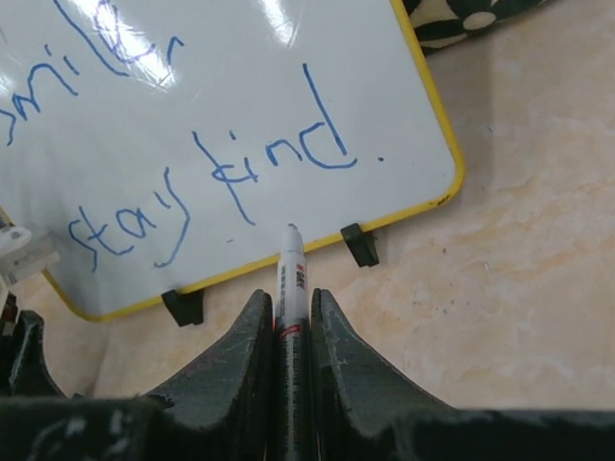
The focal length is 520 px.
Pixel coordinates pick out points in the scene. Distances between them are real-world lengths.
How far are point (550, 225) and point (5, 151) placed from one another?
39.2 cm

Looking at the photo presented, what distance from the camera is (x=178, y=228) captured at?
390 millimetres

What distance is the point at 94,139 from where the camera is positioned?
0.369 meters

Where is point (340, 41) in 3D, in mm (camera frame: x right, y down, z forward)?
(19, -112, 306)

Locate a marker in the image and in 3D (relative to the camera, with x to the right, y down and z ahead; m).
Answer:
(291, 267), at (-0.005, 0.012, 0.166)

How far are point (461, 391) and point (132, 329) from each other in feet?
0.938

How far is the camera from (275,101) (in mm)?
330

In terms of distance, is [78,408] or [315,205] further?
[315,205]

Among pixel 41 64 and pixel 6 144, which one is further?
pixel 6 144

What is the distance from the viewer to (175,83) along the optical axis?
0.338 metres

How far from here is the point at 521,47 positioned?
0.401 meters

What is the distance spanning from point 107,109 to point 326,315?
295mm

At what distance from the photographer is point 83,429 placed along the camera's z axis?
33 millimetres

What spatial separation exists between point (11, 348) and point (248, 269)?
17.1 cm

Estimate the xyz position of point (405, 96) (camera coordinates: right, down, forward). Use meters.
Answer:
(0.059, -0.081, 0.312)

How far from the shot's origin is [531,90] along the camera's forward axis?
0.381 m

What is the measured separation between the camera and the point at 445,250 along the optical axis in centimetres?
35.7

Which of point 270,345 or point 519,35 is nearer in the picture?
point 270,345
